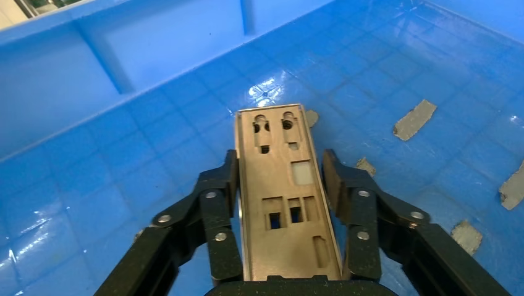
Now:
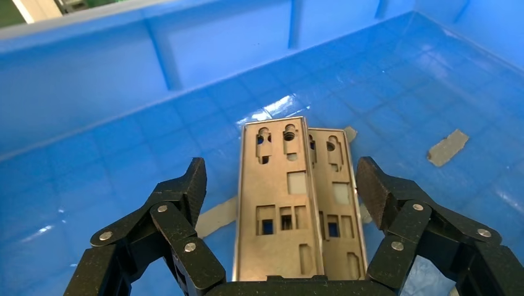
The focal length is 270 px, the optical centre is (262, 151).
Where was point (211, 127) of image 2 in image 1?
[167, 127]
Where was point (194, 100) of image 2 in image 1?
[149, 101]
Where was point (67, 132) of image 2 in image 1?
[15, 151]
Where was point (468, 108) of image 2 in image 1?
[435, 76]
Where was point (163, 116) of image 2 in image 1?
[117, 122]
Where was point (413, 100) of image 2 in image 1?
[377, 74]
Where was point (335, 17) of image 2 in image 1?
out of view
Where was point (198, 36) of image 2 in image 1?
[140, 33]
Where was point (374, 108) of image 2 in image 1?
[337, 88]
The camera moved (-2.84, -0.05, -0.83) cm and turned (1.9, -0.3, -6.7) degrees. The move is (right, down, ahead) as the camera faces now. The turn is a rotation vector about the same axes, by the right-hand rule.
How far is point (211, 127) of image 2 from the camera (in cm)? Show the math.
Same point in image 1: (167, 127)
Lens distortion: small
Corrected for the turn = (167, 127) rotated by (-1.9, 0.3, 6.7) degrees = (172, 125)
Shift in x = 172 - 211 = -39 px
Pixels from centre = 172 - 262 = -90 px
Depth = (focal length * move right - pixels from centre * move ahead) / shift = (270 * (-2.84) - (-90) * (-0.83)) / (-39) = (-766.8 - 74.7) / (-39) = -841.5 / (-39) = 21.6 cm
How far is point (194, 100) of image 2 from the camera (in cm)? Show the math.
Same point in image 1: (149, 101)
Lens distortion: small
Corrected for the turn = (149, 101) rotated by (-1.9, 0.3, 6.7) degrees = (157, 98)
Shift in x = 157 - 194 = -37 px
Pixels from centre = 157 - 262 = -105 px
Depth = (focal length * move right - pixels from centre * move ahead) / shift = (270 * (-2.84) - (-105) * (-0.83)) / (-37) = (-766.8 - 87.15) / (-37) = -853.95 / (-37) = 23.1 cm
